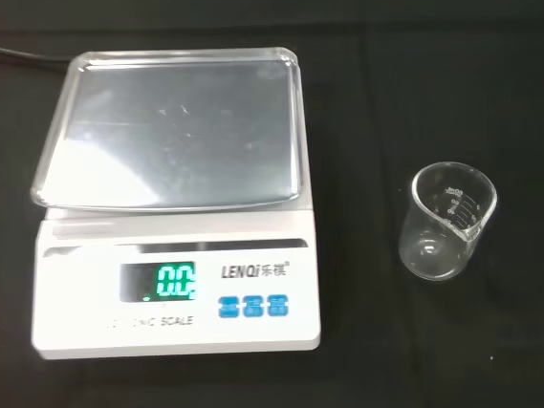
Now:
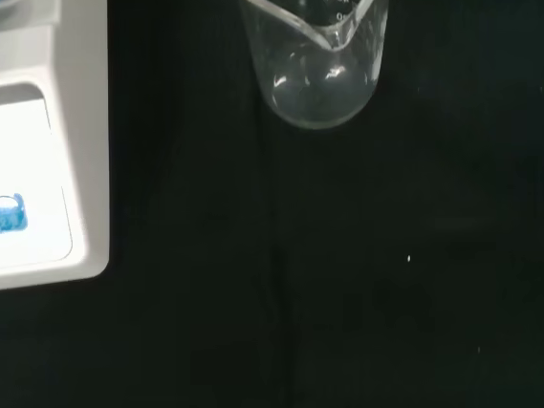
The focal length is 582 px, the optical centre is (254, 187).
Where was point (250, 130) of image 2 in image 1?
[392, 276]
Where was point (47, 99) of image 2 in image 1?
[310, 248]
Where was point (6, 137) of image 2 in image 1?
[284, 264]
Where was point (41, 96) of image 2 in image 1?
[306, 246]
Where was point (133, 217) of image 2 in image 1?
[327, 318]
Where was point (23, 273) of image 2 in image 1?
[281, 340]
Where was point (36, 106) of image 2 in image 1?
[303, 250]
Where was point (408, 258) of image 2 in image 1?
[490, 357]
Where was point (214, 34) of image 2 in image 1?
[367, 220]
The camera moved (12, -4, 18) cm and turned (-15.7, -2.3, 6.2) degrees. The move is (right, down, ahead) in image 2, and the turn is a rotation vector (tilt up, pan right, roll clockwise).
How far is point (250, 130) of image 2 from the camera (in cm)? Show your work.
In image 1: (392, 276)
Lens distortion: small
Corrected for the turn = (392, 276) rotated by (15.7, 2.3, -6.2) degrees = (417, 99)
Shift in x = 417 - 250 = 167 px
Pixels from centre = 417 - 254 = 163 px
Depth = (focal length * move right - pixels from centre * move ahead) / shift = (582 * 12 - 163 * 18) / 167 = (6984 - 2934) / 167 = 4050 / 167 = 24.3 cm
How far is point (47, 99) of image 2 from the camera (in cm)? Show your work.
In image 1: (310, 248)
Lens distortion: small
Corrected for the turn = (310, 248) rotated by (15.7, 2.3, -6.2) degrees = (332, 80)
Shift in x = 332 - 47 = 285 px
Pixels from centre = 332 - 254 = 78 px
Depth = (focal length * move right - pixels from centre * move ahead) / shift = (582 * 12 - 78 * 18) / 285 = (6984 - 1404) / 285 = 5580 / 285 = 19.6 cm
